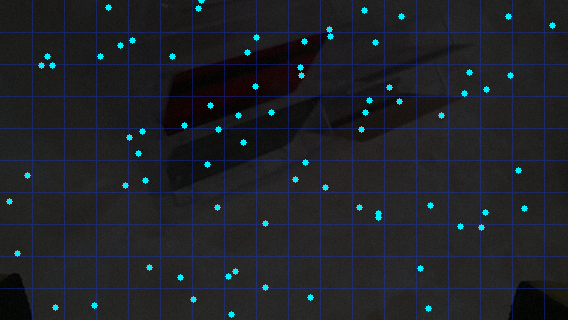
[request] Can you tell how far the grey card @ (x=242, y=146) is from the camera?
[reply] 10.1 in or so.
